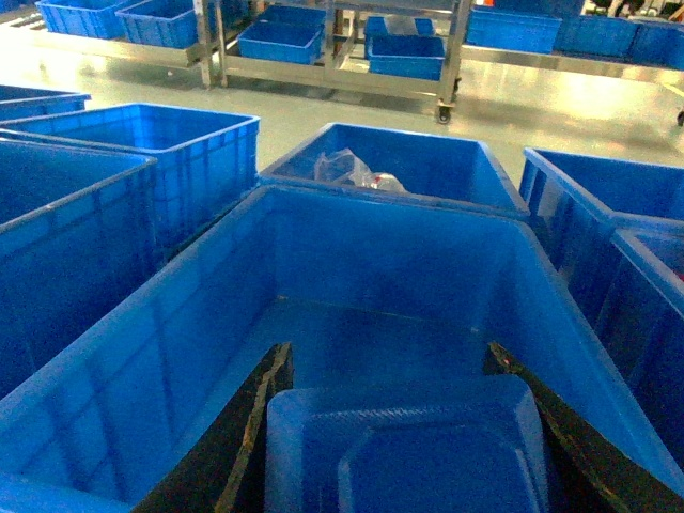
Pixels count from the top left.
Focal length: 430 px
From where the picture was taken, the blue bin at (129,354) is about 27.8 cm away.
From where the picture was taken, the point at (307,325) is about 54.4 cm away.
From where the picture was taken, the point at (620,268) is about 47.9 cm away.
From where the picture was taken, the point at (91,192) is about 47.0 cm away.
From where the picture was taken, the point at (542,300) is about 37.9 cm away.
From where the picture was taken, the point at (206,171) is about 77.5 cm away.
